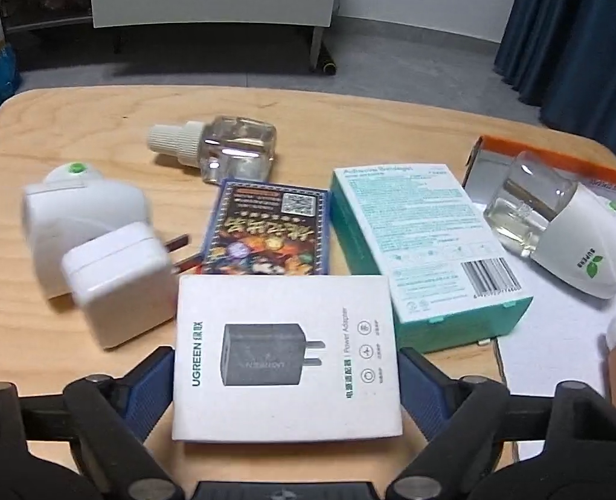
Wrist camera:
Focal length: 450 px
- depth check: the point at (431,196) vs the point at (195,115), which is farther
- The point at (195,115).
- what depth is the point at (174,34) at
- 1.317 meters.
- which of the point at (139,403) and the point at (534,49) does the camera see from farther away
- The point at (534,49).
- For this image, is the camera closer to the point at (415,215) or not, when compared with the point at (547,136)? (yes/no)
- Yes.
- Distance, the point at (547,136) to the point at (431,196)?
- 0.234 meters.
